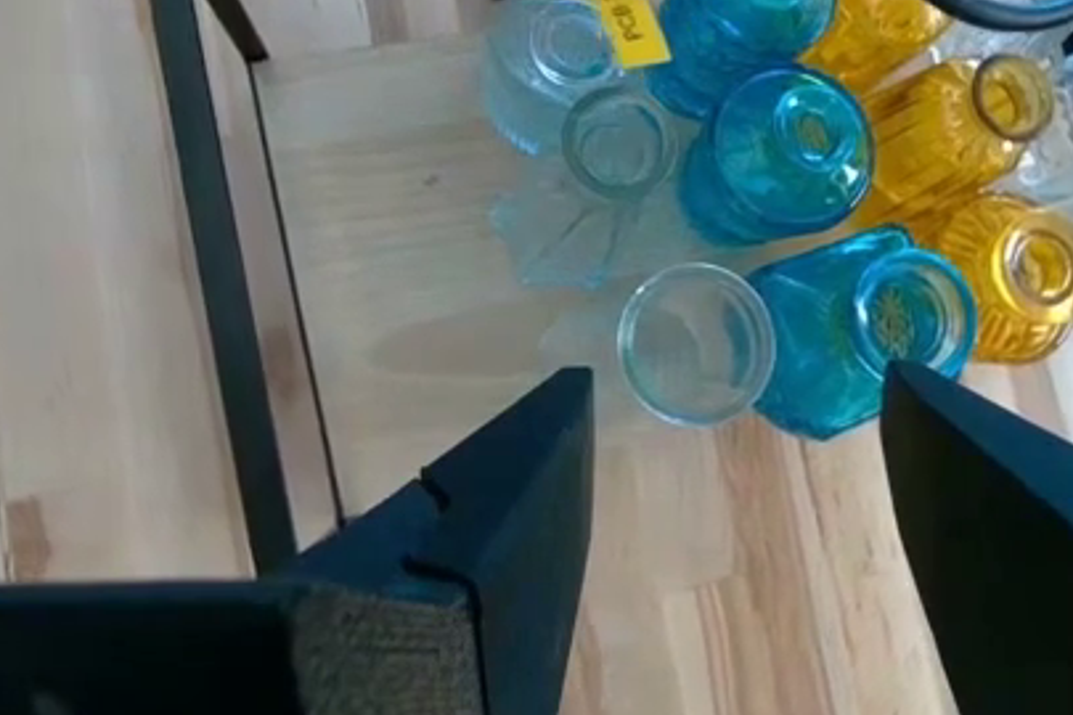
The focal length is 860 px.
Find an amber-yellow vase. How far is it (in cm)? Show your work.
Pixel: (1018, 250)
Endpoints: (979, 196), (1055, 348)
Span in the image = sqrt((1055 - 979)^2 + (348 - 196)^2) = 170 px
Physical span ≈ 6.7 cm
Distance = focal length * physical span / span in the image = 860 * 6.7 / 170 = 33.9 cm
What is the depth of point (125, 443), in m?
0.37
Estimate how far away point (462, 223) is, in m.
0.38
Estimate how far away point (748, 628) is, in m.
0.42
